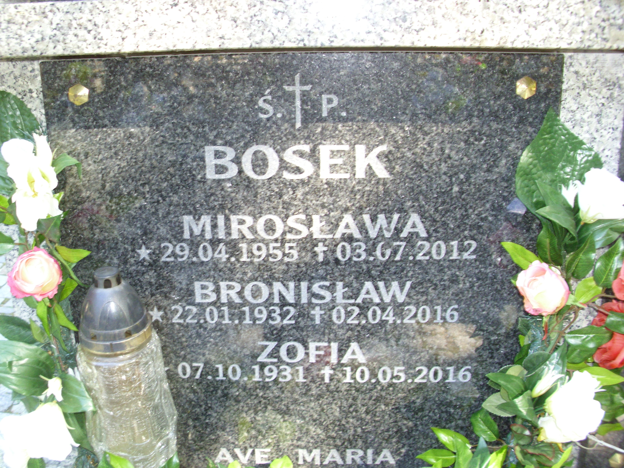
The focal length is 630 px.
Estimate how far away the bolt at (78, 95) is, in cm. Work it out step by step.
Edge pixels: (78, 83), (78, 105)
Actual size ~ 2.6 cm
Size in the image = 105 - 83 = 22 px
Depth = focal length * actual size / size in the image = 630 * 2.6 / 22 = 74.5 cm
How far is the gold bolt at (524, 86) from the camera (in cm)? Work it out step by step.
Edge pixels: (525, 75), (525, 99)
Actual size ~ 2.7 cm
Size in the image = 99 - 75 = 24 px
Depth = focal length * actual size / size in the image = 630 * 2.7 / 24 = 70.9 cm
